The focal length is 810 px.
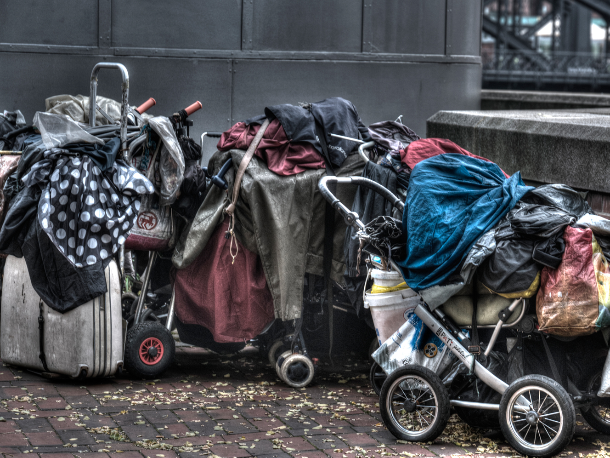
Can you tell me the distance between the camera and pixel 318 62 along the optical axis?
8093 millimetres

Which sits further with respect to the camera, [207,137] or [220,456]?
[207,137]

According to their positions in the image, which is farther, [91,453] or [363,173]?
[363,173]

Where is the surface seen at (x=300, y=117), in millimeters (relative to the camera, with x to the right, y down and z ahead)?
(-29, -734, 5337)

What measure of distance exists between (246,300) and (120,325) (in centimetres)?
84

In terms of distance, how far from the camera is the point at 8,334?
5464mm

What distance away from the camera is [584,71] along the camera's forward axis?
32261 mm

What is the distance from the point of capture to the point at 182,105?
7.85 meters

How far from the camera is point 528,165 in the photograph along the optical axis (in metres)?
5.59

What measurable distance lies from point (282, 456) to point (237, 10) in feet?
16.0

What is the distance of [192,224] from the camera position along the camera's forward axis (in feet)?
17.9

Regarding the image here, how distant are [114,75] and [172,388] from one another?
359 cm

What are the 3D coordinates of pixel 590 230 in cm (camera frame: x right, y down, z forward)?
(145, 1, 407)

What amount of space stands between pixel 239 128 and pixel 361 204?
39.1 inches

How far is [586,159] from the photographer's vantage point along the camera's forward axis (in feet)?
16.5

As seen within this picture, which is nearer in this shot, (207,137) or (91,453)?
(91,453)

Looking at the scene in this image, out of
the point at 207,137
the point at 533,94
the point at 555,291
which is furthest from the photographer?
the point at 533,94

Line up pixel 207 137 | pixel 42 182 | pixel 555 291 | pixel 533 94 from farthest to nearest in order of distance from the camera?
pixel 533 94
pixel 207 137
pixel 42 182
pixel 555 291

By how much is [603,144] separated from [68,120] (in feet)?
11.2

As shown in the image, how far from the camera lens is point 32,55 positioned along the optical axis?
7.48 metres

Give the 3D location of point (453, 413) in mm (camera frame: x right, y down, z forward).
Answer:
(882, 1098, 4786)

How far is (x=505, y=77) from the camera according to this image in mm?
32272

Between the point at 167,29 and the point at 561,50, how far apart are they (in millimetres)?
46604
